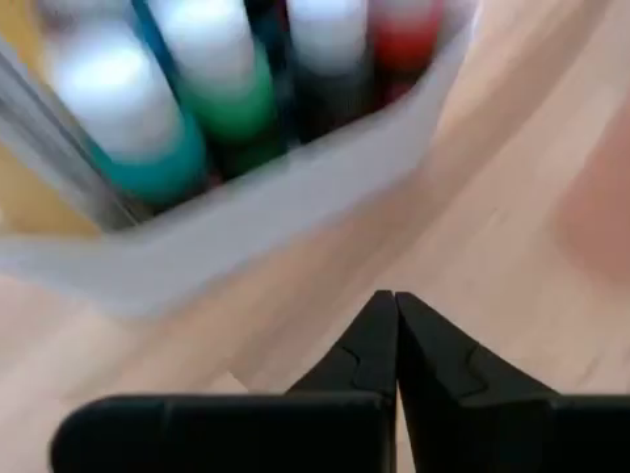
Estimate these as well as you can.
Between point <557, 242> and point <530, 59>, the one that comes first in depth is point <557, 242>.
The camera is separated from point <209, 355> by 7.0 in.
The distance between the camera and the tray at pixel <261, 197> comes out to 6.2 in.
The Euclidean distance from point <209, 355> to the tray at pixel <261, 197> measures 2.8 in.
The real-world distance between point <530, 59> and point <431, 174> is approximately 4.4 in.
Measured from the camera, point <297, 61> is 5.8 in away.
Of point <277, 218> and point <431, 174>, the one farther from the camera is point <431, 174>.
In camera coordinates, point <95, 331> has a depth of 7.4 in.
